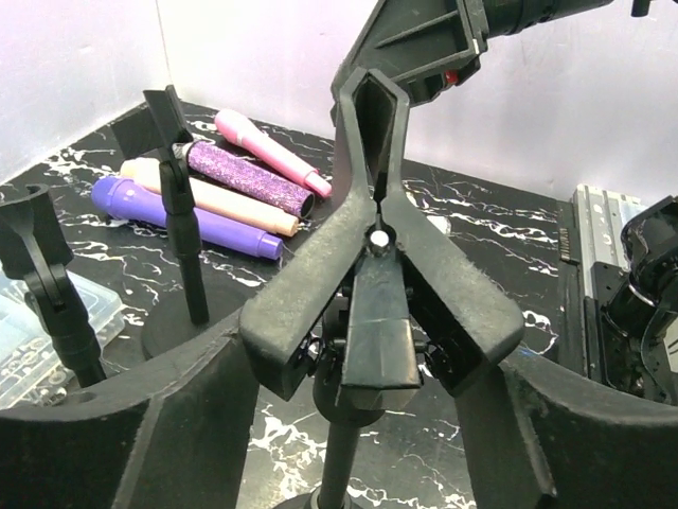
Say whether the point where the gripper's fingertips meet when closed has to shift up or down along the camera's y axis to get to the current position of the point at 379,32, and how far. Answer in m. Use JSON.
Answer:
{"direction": "up", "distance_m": 0.144}

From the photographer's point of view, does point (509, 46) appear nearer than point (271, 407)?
No

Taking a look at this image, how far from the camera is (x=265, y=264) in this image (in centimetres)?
53.3

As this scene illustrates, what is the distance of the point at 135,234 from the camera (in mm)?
552

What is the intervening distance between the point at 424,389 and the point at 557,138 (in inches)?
18.58

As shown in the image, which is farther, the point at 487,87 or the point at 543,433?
the point at 487,87

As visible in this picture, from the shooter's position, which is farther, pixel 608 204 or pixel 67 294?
pixel 608 204

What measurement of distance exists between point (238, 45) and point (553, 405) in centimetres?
81.8

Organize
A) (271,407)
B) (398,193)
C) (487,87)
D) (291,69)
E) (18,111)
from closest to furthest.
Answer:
1. (398,193)
2. (271,407)
3. (18,111)
4. (487,87)
5. (291,69)

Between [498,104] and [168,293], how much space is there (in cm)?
53.3

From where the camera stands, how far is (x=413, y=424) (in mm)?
399

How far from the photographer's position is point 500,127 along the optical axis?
2.300 ft

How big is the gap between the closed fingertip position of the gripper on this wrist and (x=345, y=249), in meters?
0.06

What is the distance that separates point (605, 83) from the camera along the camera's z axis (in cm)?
61.5

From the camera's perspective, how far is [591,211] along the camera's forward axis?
26.50 inches

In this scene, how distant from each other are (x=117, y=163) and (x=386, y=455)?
537 millimetres

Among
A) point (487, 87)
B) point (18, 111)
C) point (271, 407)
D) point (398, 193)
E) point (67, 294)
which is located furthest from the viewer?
point (487, 87)

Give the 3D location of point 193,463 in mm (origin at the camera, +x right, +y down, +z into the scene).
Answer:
(-28, 40, 89)

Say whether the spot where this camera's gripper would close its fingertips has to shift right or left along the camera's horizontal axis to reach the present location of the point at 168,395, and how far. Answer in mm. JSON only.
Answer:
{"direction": "left", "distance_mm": 34}

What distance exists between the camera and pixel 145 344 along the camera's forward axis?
16.72 inches

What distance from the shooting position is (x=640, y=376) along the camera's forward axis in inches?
17.48

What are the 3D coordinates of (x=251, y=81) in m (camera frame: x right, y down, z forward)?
(-0.150, -0.299, 0.801)

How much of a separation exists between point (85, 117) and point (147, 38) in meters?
0.18

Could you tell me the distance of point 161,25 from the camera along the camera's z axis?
799 mm

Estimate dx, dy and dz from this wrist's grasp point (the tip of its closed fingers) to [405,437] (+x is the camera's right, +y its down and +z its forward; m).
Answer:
(0.052, 0.138, 0.241)

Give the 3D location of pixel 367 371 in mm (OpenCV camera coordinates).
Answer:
(5, 20, 79)

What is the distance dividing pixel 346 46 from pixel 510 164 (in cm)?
31.9
